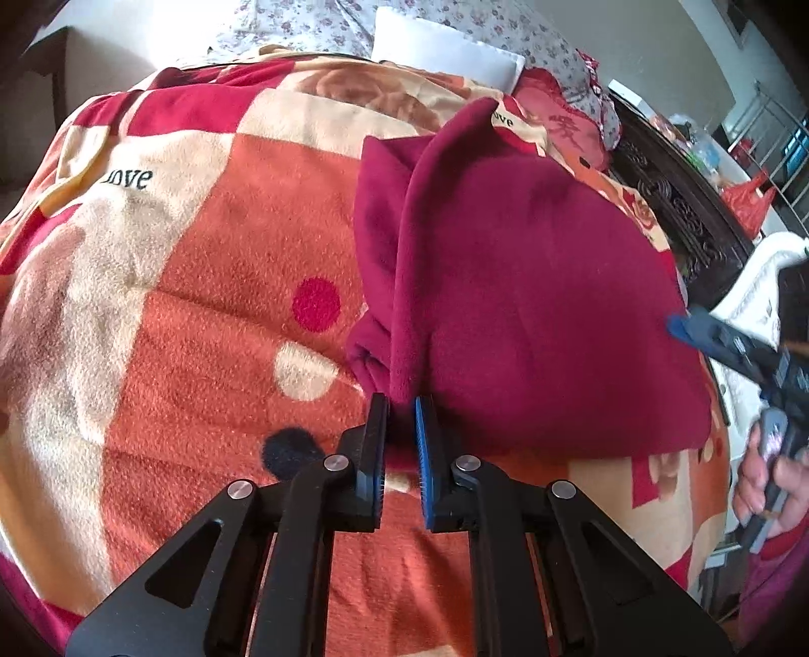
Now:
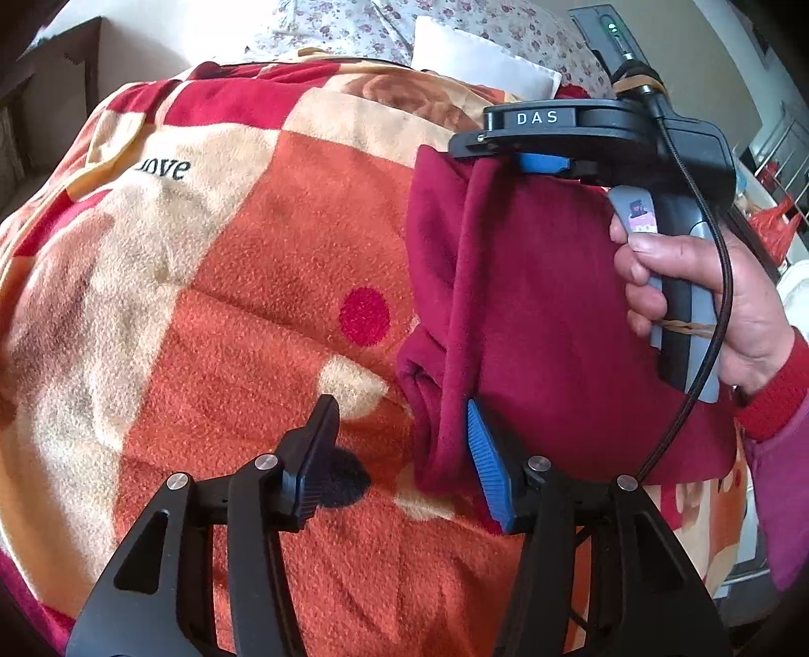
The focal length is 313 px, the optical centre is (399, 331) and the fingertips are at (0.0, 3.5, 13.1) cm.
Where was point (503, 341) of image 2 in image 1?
[450, 322]
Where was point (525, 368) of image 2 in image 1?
[473, 348]
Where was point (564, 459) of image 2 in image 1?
[520, 437]
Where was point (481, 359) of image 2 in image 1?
[428, 340]
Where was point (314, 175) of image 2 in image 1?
[267, 174]
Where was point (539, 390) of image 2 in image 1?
[489, 369]
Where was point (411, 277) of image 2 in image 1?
[359, 265]
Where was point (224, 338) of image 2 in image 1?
[188, 333]
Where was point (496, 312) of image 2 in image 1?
[442, 295]
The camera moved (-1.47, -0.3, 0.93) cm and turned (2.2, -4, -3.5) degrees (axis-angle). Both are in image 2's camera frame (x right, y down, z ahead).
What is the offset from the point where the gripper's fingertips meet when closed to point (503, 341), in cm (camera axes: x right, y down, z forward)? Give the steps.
Same point in image 1: (450, 322)
Lens distortion: too large to triangulate
Estimated depth ≈ 13.3 cm
Right of the camera ≈ 4.6 cm
Down from the camera ≈ 0.4 cm
From the fingertips = (right, down, depth) - fingertips = (4.6, 0.4, 13.3) - (0.0, 3.5, 13.1) = (4.6, -3.1, 0.2) cm
Between the fingers? no
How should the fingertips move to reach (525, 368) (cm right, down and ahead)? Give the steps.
Same point in image 1: (473, 348)
Lens distortion: too large to triangulate
Estimated depth ≈ 13.0 cm
Right of the camera ≈ 5.6 cm
Down from the camera ≈ 1.6 cm
From the fingertips = (right, down, depth) - fingertips = (5.6, 1.6, 13.0) - (0.0, 3.5, 13.1) = (5.6, -1.9, -0.1) cm
Between the fingers? no
